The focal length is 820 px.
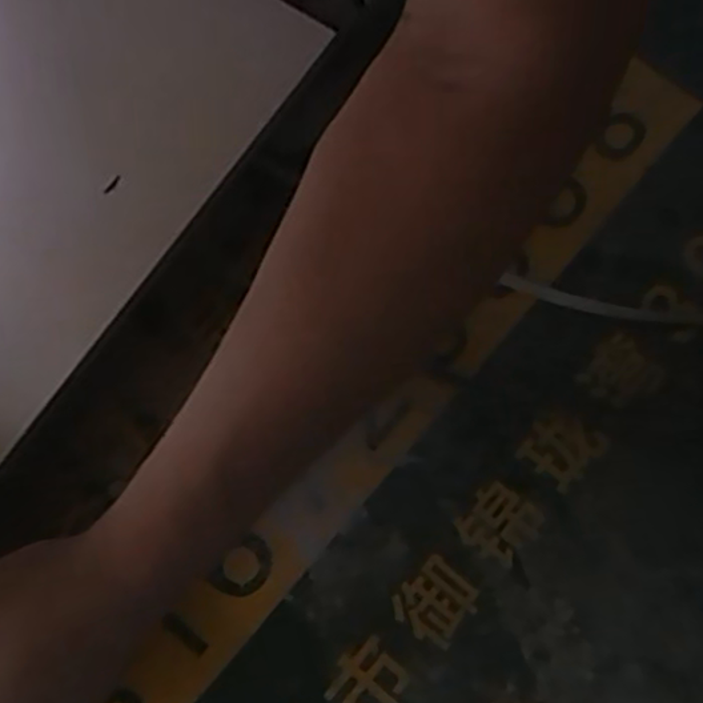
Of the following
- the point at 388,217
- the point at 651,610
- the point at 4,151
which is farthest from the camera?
the point at 4,151

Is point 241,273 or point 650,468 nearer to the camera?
point 650,468

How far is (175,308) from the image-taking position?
42.6cm

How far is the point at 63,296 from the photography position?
1.251 ft

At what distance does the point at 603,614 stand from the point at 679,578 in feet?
0.128

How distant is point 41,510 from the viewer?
1.336 feet

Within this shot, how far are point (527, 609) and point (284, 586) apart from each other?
0.373 feet

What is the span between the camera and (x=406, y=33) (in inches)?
10.92

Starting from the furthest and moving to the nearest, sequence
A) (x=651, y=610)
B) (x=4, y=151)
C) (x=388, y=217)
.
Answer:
(x=4, y=151) → (x=651, y=610) → (x=388, y=217)

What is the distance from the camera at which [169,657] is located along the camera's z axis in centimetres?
37.8

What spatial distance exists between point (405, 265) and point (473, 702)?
0.661 feet

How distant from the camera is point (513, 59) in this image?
255mm

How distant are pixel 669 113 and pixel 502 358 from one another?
158 mm

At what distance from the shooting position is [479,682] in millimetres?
359

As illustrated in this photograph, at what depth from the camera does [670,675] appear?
0.349m

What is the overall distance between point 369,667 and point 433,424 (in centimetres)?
11.7

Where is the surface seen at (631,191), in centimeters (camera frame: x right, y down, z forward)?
(14.8, -8.4, 42.9)

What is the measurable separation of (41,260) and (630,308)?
0.911 ft

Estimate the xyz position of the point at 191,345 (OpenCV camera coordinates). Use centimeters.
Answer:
(-7.9, -0.2, 42.3)

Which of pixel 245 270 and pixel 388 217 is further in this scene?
pixel 245 270

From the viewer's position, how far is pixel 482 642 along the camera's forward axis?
1.198 ft

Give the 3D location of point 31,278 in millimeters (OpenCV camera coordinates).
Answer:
(-141, -31, 386)

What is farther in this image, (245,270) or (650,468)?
(245,270)
